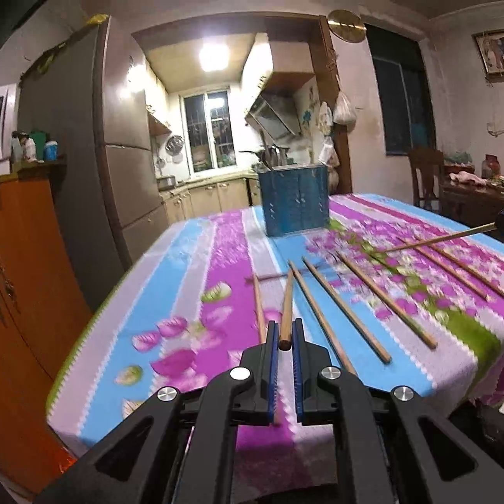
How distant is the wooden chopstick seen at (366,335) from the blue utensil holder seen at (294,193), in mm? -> 342 millimetres
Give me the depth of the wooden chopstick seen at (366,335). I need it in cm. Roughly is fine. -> 21 centimetres
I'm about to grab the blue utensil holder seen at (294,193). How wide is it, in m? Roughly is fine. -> 0.14 metres
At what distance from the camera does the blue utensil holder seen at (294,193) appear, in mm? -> 472 millimetres
